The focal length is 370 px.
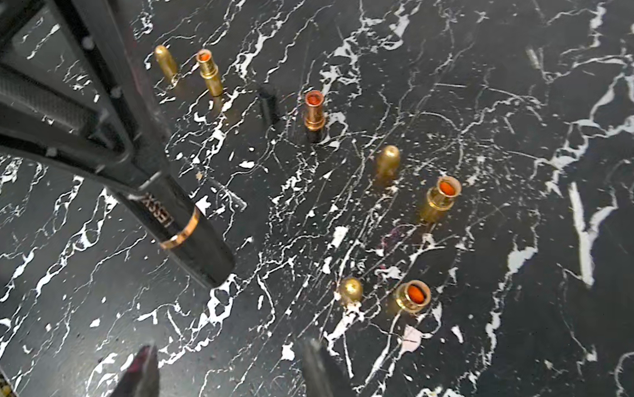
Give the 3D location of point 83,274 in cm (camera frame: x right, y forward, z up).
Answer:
(-23.3, 34.5, -7.2)

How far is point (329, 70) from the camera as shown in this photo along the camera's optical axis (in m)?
0.42

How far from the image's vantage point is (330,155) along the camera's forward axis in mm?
389

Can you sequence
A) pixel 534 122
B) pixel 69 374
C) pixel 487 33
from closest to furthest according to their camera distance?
pixel 69 374 < pixel 534 122 < pixel 487 33

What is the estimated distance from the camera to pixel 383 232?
0.36m

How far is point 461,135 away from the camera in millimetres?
396

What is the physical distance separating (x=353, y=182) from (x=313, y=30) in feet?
0.61

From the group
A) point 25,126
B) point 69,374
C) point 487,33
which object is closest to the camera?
point 25,126

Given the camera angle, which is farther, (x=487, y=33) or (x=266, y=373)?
(x=487, y=33)

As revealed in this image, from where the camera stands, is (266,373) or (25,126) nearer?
(25,126)

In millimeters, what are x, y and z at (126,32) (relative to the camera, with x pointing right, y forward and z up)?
(-49, 85, 40)

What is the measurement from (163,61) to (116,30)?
370 mm

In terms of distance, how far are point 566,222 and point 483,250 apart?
7.0 cm

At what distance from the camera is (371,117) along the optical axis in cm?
40.2

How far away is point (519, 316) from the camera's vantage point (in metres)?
0.34

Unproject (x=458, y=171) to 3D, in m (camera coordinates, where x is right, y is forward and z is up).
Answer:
(0.125, 0.384, 0.026)

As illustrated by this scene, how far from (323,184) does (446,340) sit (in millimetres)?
152

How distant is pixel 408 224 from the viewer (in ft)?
1.20

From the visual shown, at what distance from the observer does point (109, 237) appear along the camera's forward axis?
357mm

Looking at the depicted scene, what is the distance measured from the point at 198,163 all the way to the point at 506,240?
28.7 centimetres

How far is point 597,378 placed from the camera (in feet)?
1.09

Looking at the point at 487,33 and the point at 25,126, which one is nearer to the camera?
the point at 25,126

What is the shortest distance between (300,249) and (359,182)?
0.272ft
